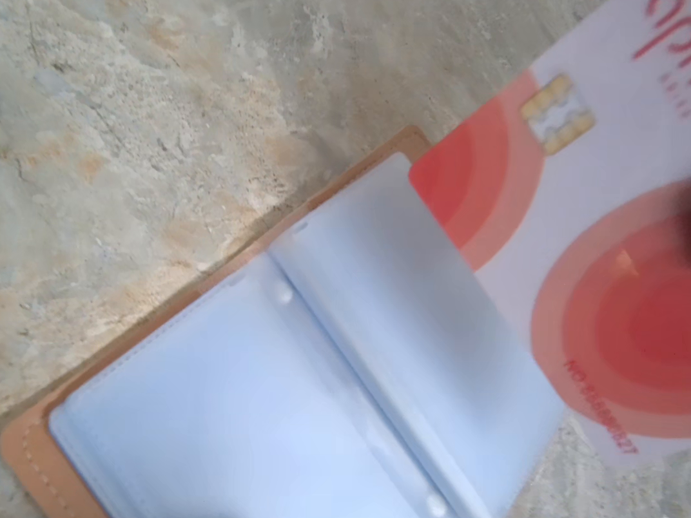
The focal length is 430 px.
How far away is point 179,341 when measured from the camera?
98 mm

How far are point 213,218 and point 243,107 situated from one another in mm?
40

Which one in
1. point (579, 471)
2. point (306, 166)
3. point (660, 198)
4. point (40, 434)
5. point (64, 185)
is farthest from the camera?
point (579, 471)

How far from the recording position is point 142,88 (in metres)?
0.124

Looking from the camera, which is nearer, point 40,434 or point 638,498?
point 40,434

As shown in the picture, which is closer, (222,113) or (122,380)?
(122,380)

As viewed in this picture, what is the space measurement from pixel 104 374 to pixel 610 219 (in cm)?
12.9

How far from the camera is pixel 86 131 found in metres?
0.110

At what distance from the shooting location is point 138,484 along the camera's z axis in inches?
3.16

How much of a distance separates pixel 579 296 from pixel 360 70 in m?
0.108

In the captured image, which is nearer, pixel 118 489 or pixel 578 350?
pixel 118 489

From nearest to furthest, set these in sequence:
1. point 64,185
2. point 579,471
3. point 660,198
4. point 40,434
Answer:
point 40,434 → point 64,185 → point 660,198 → point 579,471

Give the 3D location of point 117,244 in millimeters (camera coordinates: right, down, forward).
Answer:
(-59, -4, 103)

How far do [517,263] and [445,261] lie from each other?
0.064 feet

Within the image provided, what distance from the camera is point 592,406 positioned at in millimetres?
142

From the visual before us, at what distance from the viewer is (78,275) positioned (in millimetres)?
95

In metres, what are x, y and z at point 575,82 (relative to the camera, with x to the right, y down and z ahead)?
(0.054, -0.039, 0.128)

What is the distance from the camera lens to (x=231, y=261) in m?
0.119

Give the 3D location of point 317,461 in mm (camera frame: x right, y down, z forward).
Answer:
(-7, 49, 106)

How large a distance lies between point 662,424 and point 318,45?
0.516 feet

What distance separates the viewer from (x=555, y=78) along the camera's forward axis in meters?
0.130

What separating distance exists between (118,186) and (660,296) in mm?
143

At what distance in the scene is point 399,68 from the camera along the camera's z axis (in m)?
0.196
